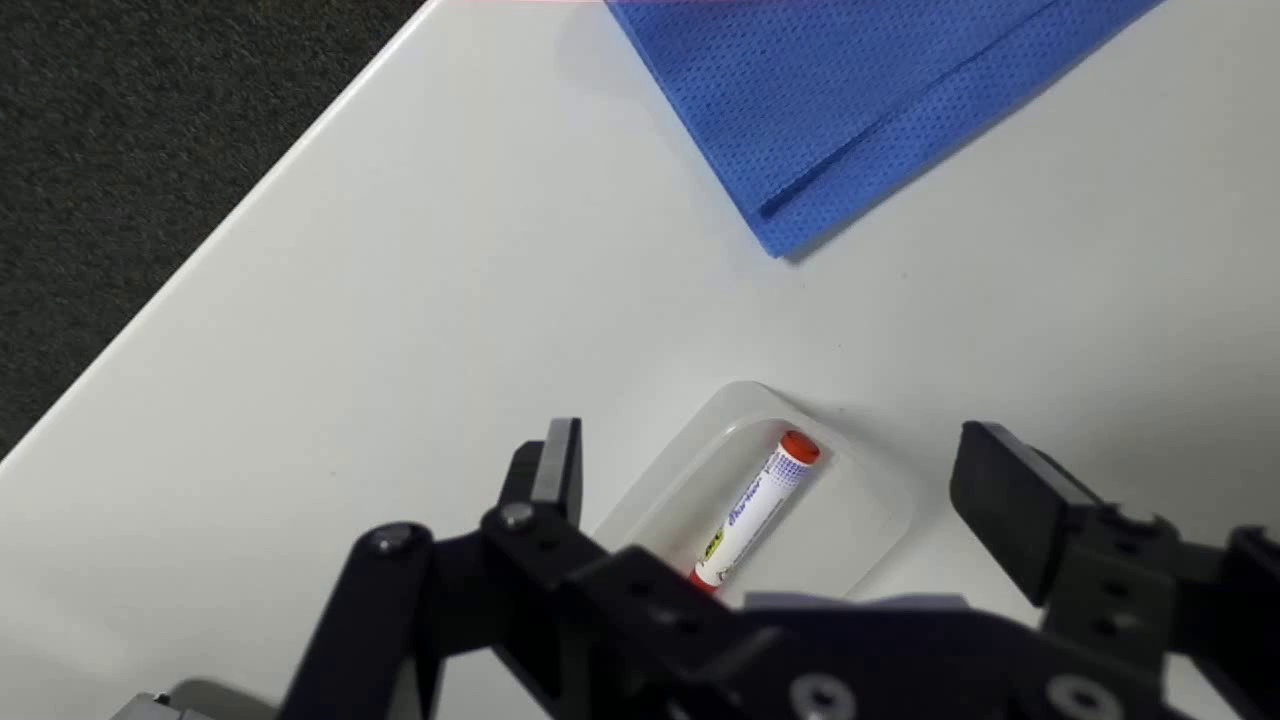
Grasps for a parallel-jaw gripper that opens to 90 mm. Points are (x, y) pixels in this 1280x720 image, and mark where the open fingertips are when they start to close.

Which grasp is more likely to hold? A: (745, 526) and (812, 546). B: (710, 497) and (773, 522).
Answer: B

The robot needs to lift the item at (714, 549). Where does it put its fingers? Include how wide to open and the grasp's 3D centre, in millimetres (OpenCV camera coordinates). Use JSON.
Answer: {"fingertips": [[718, 447], [789, 532]], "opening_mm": 72, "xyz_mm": [59, 66, 380]}

